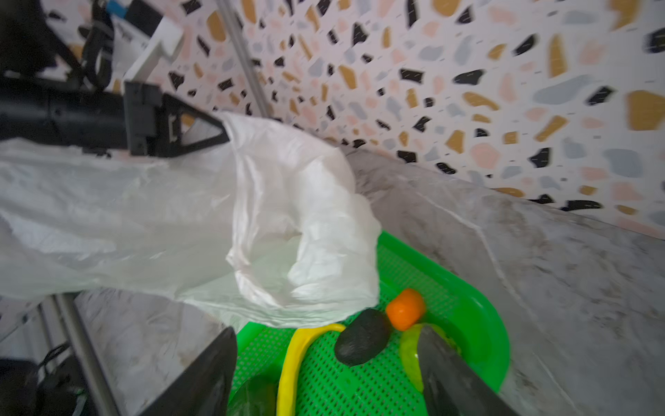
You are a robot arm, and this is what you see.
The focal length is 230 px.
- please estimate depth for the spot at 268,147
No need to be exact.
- Somewhere near 11 in.
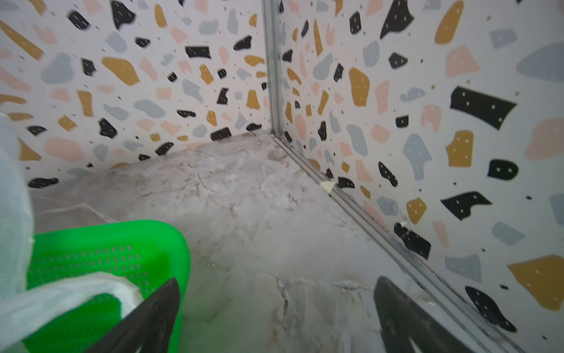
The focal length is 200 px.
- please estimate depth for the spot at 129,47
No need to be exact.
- Somewhere near 16 in.
